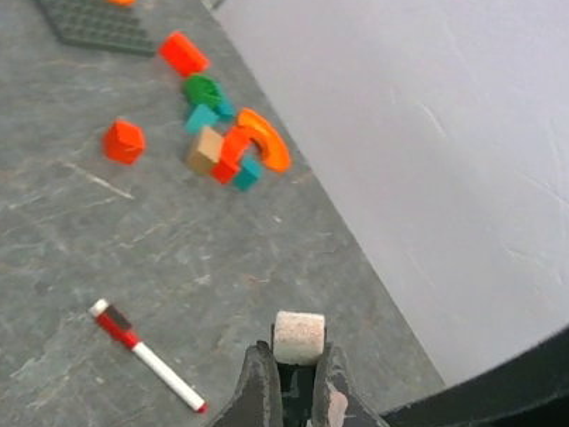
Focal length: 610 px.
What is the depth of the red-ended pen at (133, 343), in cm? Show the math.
Physical size ≈ 11.3 cm
Opposite edges: (94, 304), (203, 412)
Size in the image = sqrt((203 - 94)^2 + (412 - 304)^2) = 153 px
Distance = focal length * physical size / size in the image = 610 * 11.3 / 153 = 45.1 cm
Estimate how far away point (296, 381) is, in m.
0.124
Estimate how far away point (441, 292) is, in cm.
79.9
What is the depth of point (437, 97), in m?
0.765
